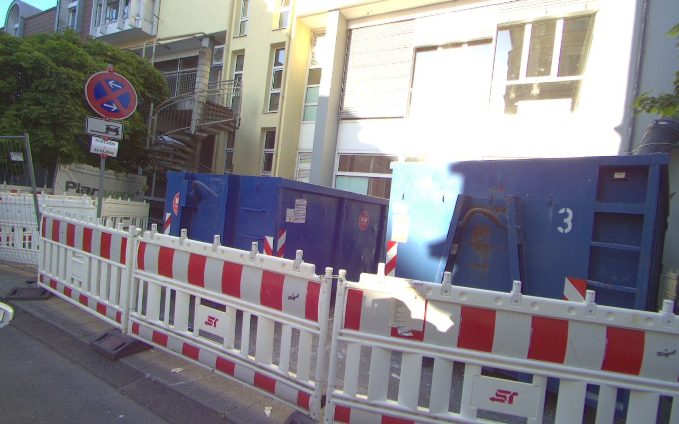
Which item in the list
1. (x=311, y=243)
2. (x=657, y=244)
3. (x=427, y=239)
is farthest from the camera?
(x=311, y=243)

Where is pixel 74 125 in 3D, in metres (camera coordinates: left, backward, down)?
(6.16, -8.06, -2.14)

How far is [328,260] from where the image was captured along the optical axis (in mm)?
4944

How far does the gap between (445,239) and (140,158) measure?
38.1ft

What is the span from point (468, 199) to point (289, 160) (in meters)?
9.53

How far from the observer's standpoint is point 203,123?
10484mm

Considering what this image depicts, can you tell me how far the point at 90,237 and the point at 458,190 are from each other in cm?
389

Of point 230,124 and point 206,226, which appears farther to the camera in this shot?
point 230,124

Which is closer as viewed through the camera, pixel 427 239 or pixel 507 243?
pixel 507 243

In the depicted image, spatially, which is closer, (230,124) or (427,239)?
(427,239)

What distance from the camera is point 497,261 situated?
129 inches

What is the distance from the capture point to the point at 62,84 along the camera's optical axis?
7.90 m

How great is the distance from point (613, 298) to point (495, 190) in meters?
1.24

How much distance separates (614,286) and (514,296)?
74 cm

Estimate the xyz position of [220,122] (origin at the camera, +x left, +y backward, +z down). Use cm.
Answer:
(345, -1002, -275)

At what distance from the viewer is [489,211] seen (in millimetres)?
3331

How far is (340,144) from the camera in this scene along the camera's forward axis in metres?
11.7

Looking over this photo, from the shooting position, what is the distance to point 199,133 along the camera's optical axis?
9558 millimetres

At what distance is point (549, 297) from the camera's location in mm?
2975

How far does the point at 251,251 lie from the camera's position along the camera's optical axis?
418cm

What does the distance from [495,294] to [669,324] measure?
1.39 m

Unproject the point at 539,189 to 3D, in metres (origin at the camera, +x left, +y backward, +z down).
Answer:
(-1.75, -3.08, -0.27)

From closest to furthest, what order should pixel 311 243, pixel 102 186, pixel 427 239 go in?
pixel 427 239 → pixel 311 243 → pixel 102 186
